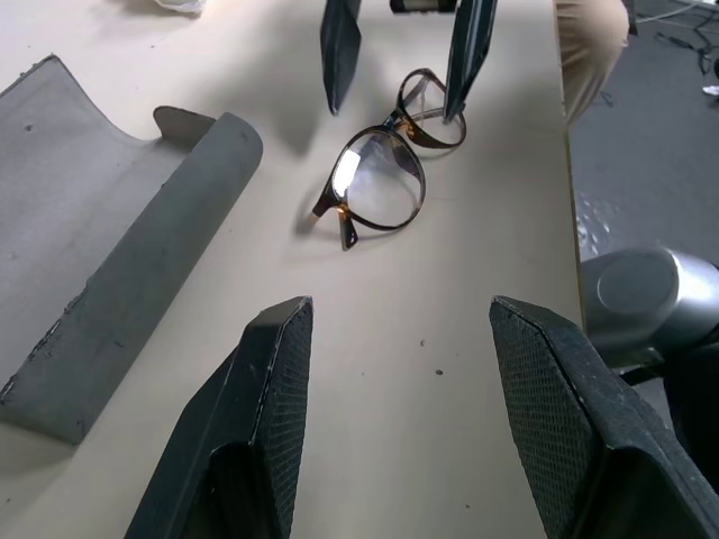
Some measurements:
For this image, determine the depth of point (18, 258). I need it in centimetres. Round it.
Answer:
18 cm.
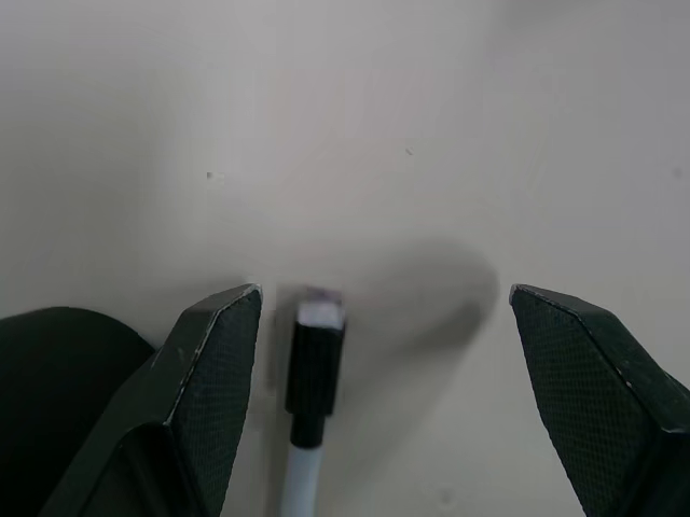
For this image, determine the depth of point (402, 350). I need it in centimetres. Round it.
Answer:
11 cm.
